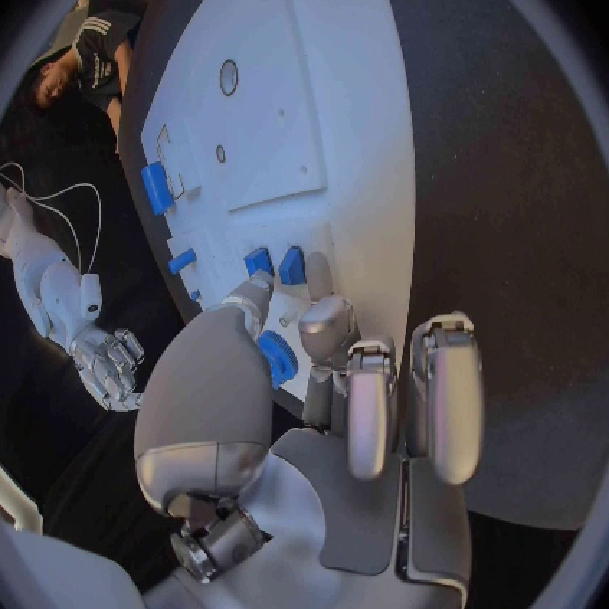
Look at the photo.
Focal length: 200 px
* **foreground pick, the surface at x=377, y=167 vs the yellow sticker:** No yellow sticker in this image.
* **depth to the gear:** 23 cm.
